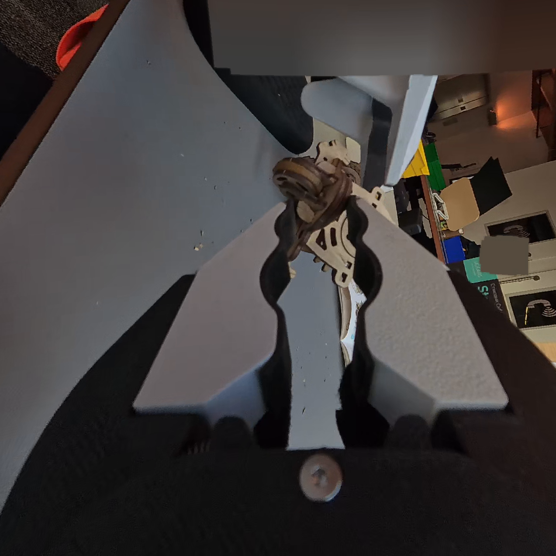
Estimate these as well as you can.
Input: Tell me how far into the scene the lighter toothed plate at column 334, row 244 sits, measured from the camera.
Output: approx. 6.4 inches
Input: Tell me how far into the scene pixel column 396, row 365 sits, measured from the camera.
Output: approx. 2.8 inches
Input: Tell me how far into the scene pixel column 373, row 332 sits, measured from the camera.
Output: approx. 3.0 inches
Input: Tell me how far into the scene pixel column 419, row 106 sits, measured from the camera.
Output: approx. 6.0 inches
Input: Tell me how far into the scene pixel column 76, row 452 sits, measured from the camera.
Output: approx. 2.6 inches
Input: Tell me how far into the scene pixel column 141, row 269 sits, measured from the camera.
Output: approx. 7.4 inches
